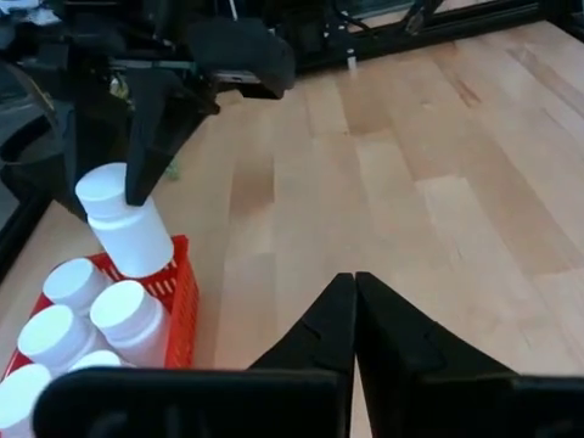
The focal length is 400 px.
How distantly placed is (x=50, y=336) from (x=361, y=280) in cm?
22.7

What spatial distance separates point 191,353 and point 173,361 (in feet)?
0.153

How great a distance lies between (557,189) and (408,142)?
15.2 cm

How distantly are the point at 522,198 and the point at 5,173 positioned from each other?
601 mm

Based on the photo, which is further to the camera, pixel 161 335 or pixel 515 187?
pixel 515 187

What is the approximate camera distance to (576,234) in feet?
0.979

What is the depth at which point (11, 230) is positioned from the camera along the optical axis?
44.3 centimetres

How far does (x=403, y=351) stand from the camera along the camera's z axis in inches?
2.48

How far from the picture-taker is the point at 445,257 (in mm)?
310

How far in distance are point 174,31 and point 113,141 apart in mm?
84

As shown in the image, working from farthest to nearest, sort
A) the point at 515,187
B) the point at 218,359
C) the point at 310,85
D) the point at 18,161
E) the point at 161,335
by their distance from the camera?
the point at 310,85
the point at 18,161
the point at 515,187
the point at 218,359
the point at 161,335

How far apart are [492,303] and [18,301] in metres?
0.416

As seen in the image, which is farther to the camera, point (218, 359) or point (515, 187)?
point (515, 187)

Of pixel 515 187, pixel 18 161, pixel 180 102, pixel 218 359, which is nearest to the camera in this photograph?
pixel 180 102

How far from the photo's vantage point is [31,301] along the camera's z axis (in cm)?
37.6

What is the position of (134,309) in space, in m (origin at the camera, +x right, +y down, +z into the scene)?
(-0.098, 0.056, 0.247)

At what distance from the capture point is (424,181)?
0.379m

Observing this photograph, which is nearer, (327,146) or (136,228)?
(136,228)

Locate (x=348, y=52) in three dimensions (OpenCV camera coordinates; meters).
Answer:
(0.085, -0.249, 0.589)

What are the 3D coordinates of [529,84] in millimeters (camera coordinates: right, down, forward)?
(286, -162, 461)

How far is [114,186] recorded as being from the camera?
234 mm

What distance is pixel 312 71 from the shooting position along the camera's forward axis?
605 mm

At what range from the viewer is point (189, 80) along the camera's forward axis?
21.6 cm
